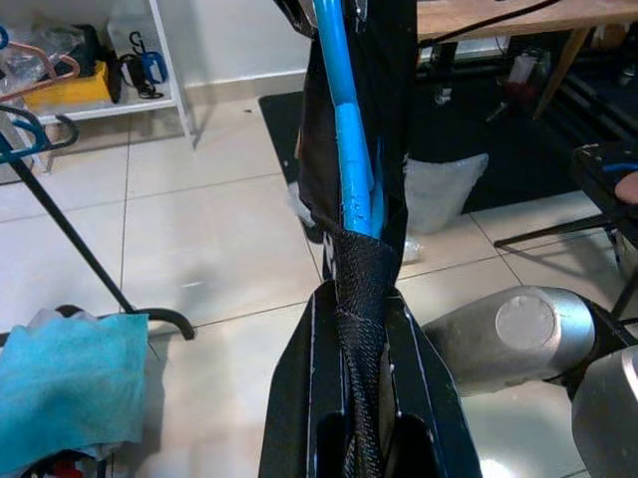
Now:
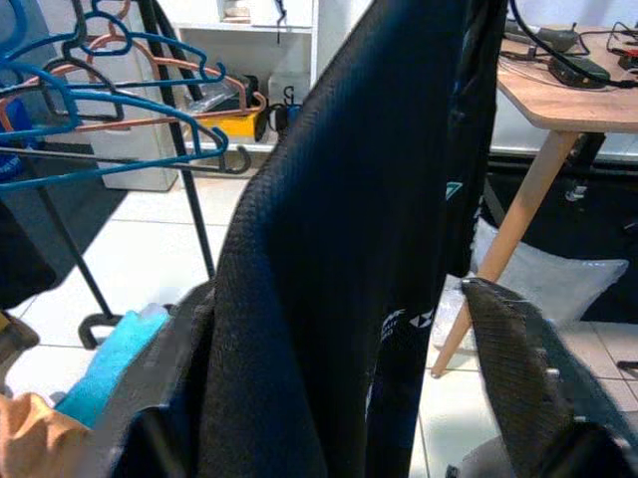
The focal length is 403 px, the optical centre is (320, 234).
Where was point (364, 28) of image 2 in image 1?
moved
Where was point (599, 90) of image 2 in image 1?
[432, 1]
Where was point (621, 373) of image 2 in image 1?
[497, 251]
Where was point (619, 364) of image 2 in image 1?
[495, 244]
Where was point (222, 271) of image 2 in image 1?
on the gripper
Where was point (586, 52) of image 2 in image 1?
out of view
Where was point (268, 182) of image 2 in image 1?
moved
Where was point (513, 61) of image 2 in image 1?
out of view
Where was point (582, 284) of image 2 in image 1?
[456, 183]
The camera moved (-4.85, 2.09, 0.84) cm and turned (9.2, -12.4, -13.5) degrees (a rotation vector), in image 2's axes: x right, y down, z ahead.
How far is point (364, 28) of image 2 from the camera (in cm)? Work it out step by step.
Match in image 1: it moved, so can't triangulate
Depth ≈ 9.5 cm
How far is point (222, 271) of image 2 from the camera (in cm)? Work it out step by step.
Match in image 1: it moves with the camera, so can't triangulate
Depth ≈ 6.9 cm
